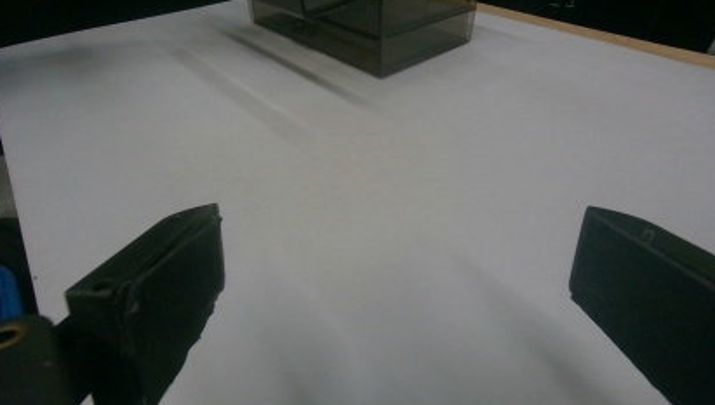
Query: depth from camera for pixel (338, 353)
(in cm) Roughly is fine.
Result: ~15 cm
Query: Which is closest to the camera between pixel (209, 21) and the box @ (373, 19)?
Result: the box @ (373, 19)
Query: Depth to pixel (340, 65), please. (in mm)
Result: ~360 mm
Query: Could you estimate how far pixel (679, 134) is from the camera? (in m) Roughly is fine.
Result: ~0.26 m
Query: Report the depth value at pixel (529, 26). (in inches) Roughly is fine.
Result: ~16 in
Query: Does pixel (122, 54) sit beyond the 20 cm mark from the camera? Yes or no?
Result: yes
